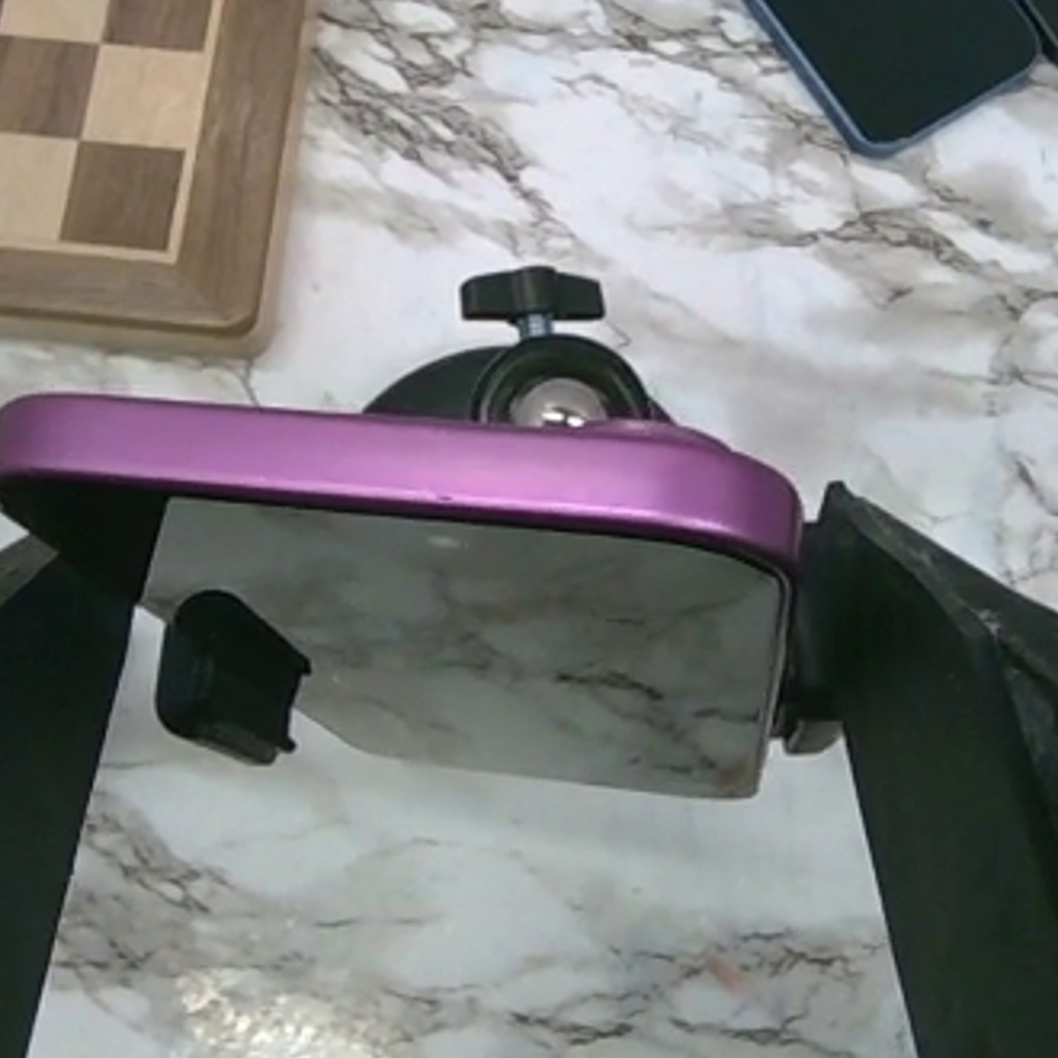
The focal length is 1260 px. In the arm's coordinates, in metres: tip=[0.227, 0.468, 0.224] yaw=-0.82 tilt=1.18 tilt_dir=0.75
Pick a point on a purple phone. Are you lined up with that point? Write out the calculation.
Purple phone: at (511, 601)
Spot straight below the gripper: (473, 535)
Offset right in the image ~ 0.005 m
Offset up in the image ~ -0.011 m
Image right, in the arm's axes = (cos(yaw), sin(yaw)) = (cos(-0.82), sin(-0.82)) = (0.682, -0.731)
Image up, in the arm's axes = (-sin(yaw), cos(yaw)) = (0.731, 0.682)
Move = offset right * image right + offset up * image up = 0.005 * (0.682, -0.731) + (-0.011) * (0.731, 0.682) = (-0.005, -0.011) m
Target = tip + move = (0.227, 0.468) + (-0.005, -0.011) = (0.222, 0.457) m
Distance to move = sqrt((-0.005)**2 + (-0.011)**2) = 0.012 m
Lined up (within 0.02 m)? 0.012 < 0.02, so yes
